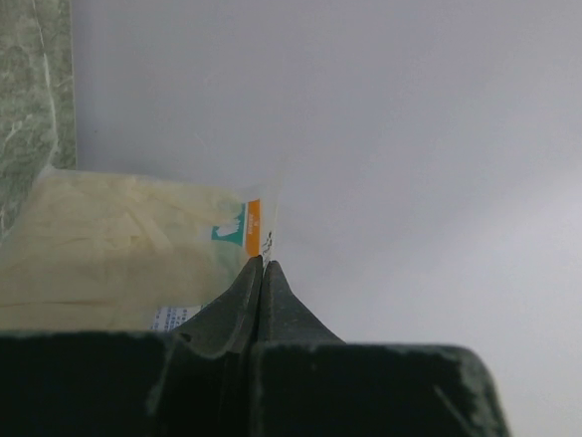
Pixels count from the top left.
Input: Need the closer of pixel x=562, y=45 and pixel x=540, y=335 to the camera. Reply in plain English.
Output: Of pixel x=562, y=45 and pixel x=540, y=335, the camera is closer to pixel x=562, y=45.
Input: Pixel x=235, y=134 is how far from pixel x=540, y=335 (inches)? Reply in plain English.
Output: A straight line from pixel x=540, y=335 to pixel x=235, y=134 would be 17.0 inches long.
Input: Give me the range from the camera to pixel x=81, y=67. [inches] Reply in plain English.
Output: Seen from the camera, pixel x=81, y=67 lies at a depth of 18.0 inches.
